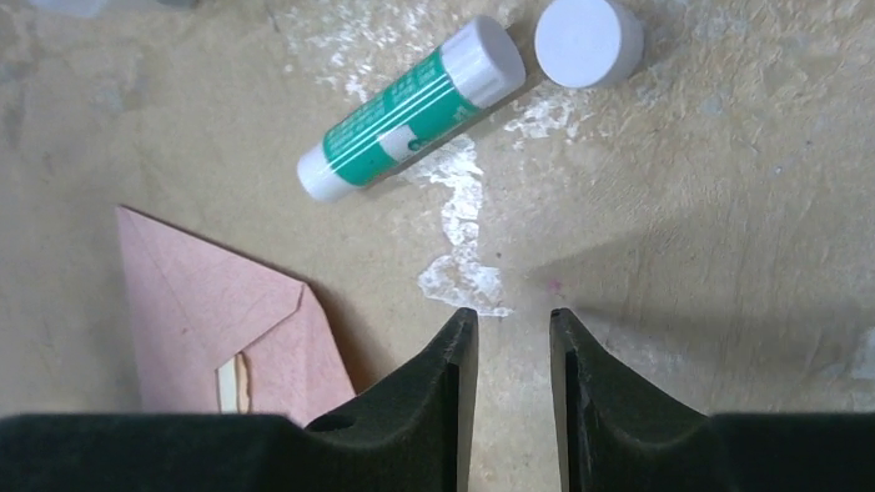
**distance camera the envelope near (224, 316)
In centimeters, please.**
approximately 23 cm

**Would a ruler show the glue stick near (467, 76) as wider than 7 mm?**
yes

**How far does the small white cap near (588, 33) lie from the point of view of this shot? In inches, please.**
approximately 4 in

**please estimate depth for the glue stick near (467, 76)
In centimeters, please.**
approximately 13 cm

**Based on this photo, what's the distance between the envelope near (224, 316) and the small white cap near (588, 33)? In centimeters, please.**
approximately 19 cm

